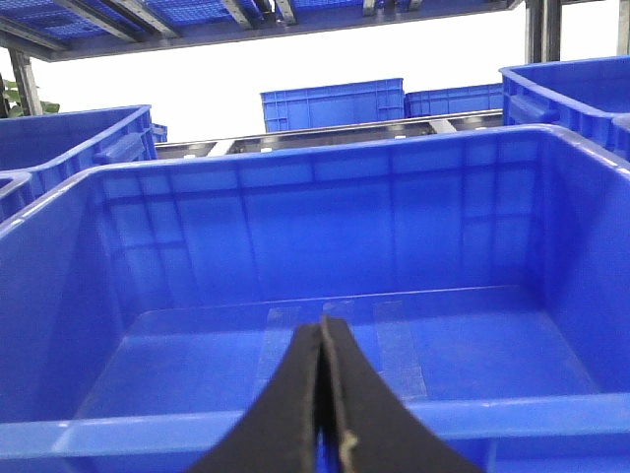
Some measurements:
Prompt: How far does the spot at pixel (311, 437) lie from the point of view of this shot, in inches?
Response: The camera is separated from the spot at pixel (311, 437) by 2.7 inches.

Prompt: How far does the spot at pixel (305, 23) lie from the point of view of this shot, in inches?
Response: The camera is separated from the spot at pixel (305, 23) by 80.9 inches.

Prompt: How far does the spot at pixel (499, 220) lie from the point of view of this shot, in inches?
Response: The camera is separated from the spot at pixel (499, 220) by 17.9 inches.

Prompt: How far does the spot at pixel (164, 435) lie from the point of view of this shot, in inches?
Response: The camera is separated from the spot at pixel (164, 435) by 6.4 inches.

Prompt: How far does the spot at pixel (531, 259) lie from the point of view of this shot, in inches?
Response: The camera is separated from the spot at pixel (531, 259) by 18.0 inches.

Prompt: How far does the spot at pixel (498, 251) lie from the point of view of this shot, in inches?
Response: The camera is separated from the spot at pixel (498, 251) by 18.4 inches.

